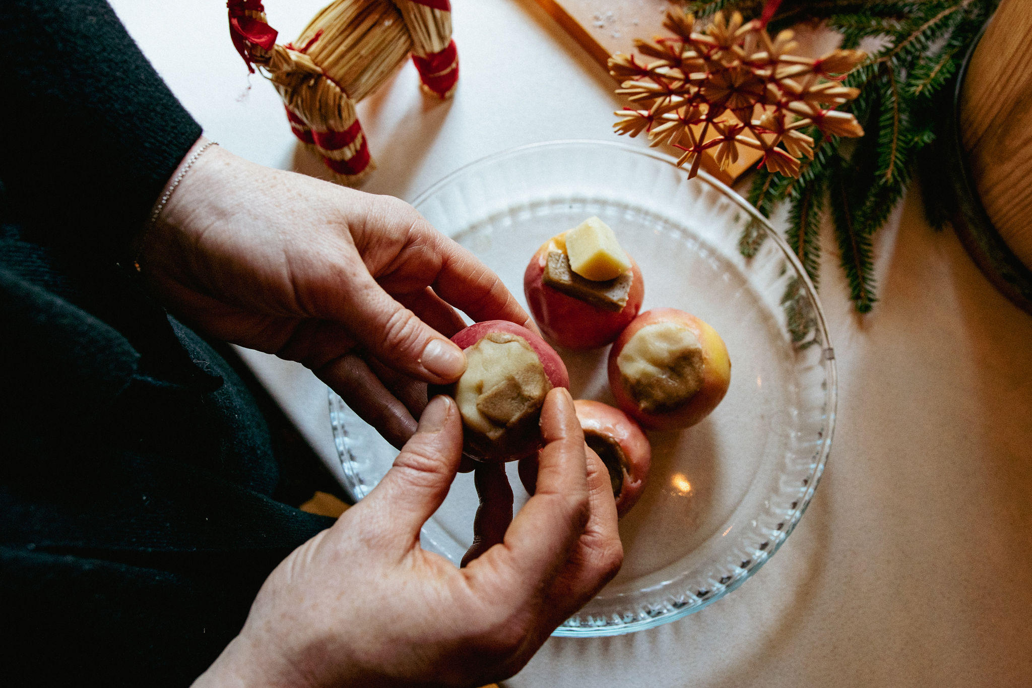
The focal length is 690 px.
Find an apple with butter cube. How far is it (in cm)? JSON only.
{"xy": [583, 287], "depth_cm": 37.4}
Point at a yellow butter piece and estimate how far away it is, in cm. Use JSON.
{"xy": [595, 251], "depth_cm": 35.5}
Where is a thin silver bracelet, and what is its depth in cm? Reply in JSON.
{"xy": [171, 192], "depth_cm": 30.1}
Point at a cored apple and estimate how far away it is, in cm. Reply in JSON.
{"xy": [504, 389], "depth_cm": 31.0}
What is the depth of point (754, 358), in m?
0.43
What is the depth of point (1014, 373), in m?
0.41
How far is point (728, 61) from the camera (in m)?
0.24
